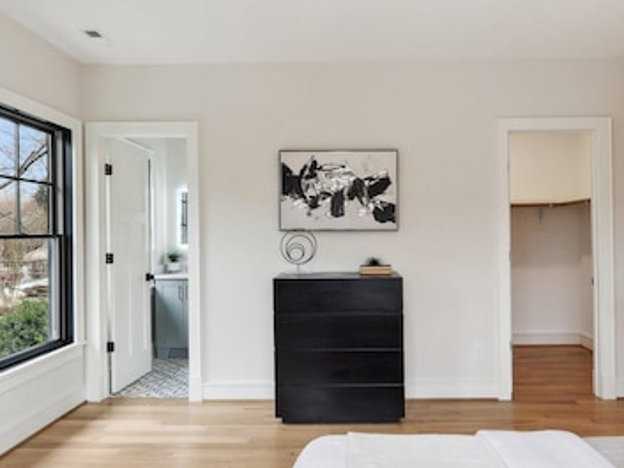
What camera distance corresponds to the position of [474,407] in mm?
3573

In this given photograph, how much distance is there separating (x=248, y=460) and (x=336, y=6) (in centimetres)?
270

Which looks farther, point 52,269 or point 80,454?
point 52,269

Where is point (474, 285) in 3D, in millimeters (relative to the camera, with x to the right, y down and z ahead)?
(1267, 396, 3743)

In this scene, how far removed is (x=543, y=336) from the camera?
5.33m

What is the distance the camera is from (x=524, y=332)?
5352mm

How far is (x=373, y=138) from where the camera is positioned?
150 inches

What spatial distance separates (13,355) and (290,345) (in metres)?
1.78

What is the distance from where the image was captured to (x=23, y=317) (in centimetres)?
343

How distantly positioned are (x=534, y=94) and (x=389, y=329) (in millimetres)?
2127

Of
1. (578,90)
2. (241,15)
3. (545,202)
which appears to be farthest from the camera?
(545,202)

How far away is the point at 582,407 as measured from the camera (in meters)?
3.50

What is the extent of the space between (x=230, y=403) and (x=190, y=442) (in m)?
0.68

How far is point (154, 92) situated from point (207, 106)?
437 millimetres

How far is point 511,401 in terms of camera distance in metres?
3.66

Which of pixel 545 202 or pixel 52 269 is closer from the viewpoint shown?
pixel 52 269

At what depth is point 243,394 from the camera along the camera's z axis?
12.7ft

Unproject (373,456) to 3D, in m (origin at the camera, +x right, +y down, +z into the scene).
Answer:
(0.21, 0.74, 1.62)

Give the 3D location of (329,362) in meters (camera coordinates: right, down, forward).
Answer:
(0.13, 0.90, 3.44)

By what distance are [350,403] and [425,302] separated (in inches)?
37.7

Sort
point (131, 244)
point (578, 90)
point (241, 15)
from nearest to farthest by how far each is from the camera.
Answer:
point (241, 15)
point (578, 90)
point (131, 244)

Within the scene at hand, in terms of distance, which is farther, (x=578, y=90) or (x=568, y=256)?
(x=568, y=256)

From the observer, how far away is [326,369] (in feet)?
11.3
